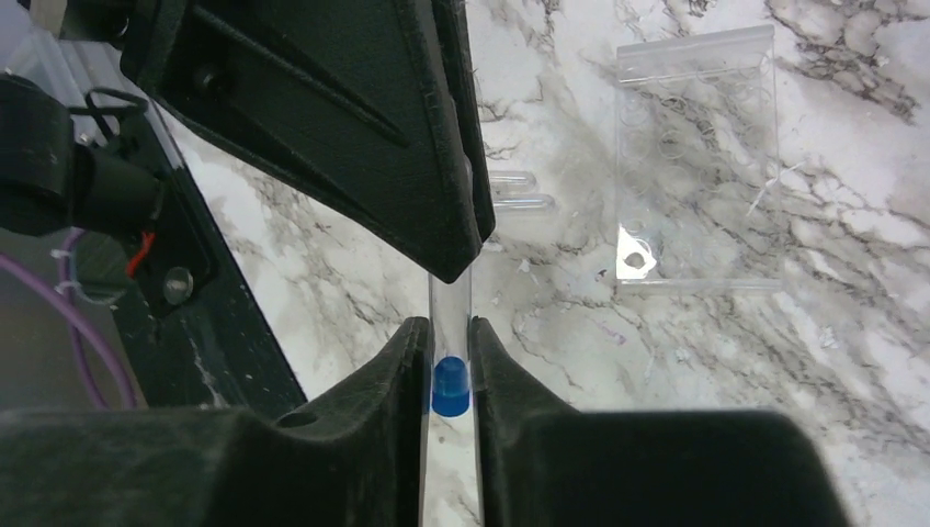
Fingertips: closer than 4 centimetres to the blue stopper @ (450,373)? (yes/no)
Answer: Yes
